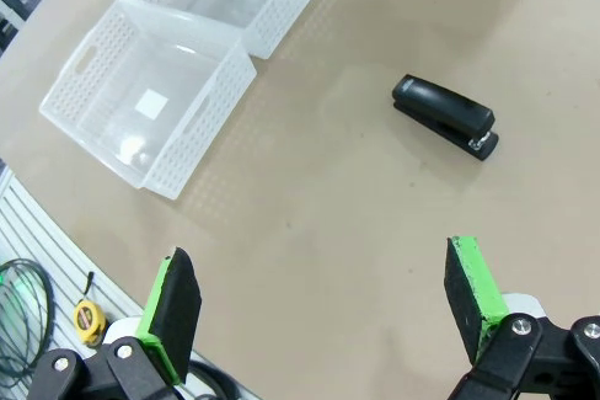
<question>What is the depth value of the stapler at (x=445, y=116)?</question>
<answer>Looks like 43 centimeters.</answer>
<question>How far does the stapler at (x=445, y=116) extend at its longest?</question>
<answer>Maybe 12 centimeters.</answer>
